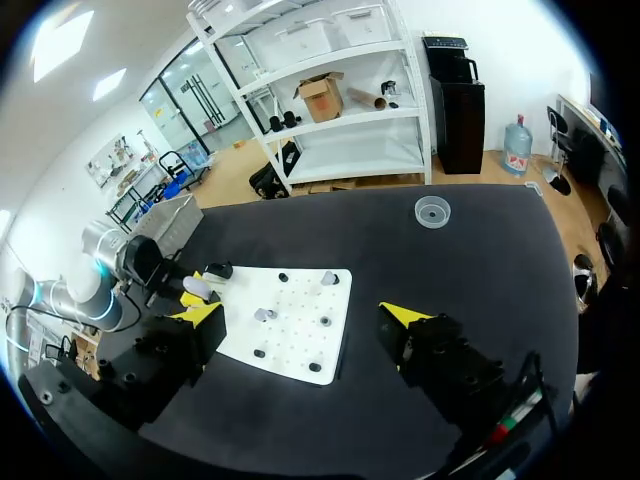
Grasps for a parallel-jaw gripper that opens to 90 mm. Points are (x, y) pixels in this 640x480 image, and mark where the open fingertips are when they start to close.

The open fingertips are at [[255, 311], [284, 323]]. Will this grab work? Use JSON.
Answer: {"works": true}

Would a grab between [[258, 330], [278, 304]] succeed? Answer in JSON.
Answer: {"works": true}

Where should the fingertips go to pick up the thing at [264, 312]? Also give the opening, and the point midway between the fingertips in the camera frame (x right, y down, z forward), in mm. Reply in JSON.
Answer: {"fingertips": [[250, 320], [288, 315]], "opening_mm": 62, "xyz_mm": [-55, 119, 276]}

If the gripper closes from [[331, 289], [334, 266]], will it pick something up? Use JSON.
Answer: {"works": true}

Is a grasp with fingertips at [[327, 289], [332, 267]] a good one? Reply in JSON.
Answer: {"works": true}

